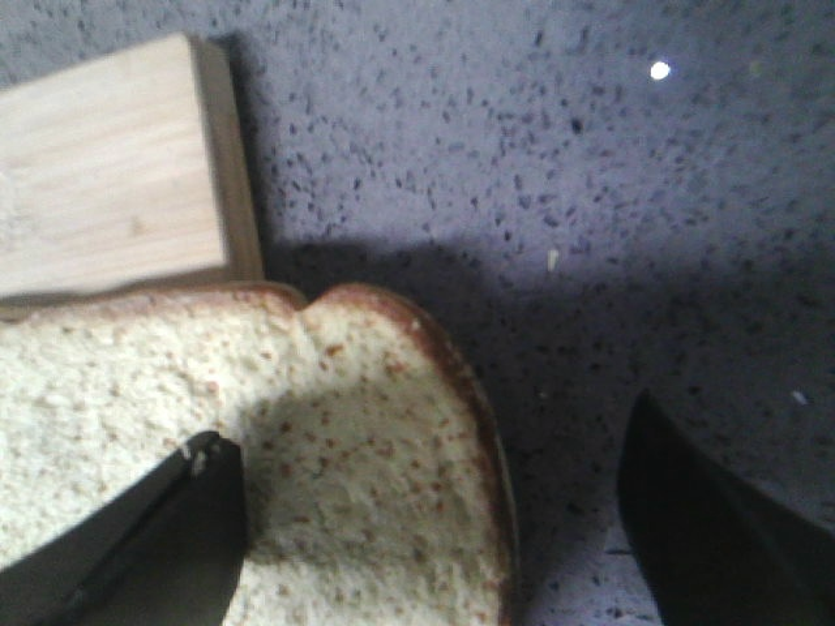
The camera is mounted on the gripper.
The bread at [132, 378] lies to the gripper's left.
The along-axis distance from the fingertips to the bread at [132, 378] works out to 19 millimetres.
